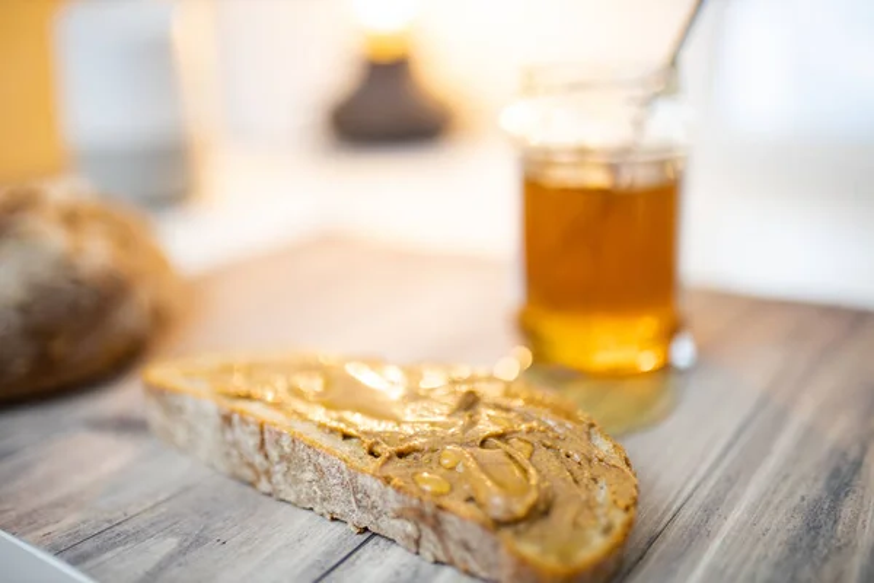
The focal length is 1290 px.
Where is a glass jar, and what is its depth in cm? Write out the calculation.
Location: (600, 216)
Opposite edges: (595, 70), (603, 373)
Size in pixels = √((603 - 595)² + (373 - 70)²) = 303 px
True size ≈ 11.6 cm
Depth = focal length × true size / size in pixels = 1290 × 11.6 / 303 = 49.4 cm
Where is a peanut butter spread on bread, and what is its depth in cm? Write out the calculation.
Location: (447, 443)
Opposite edges: (159, 365), (631, 505)
Size in pixels = √((631 - 159)² + (505 - 365)²) = 492 px
True size ≈ 15.6 cm
Depth = focal length × true size / size in pixels = 1290 × 15.6 / 492 = 40.9 cm
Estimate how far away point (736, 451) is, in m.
0.441
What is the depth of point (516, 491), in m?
0.381
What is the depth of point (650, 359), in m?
0.505
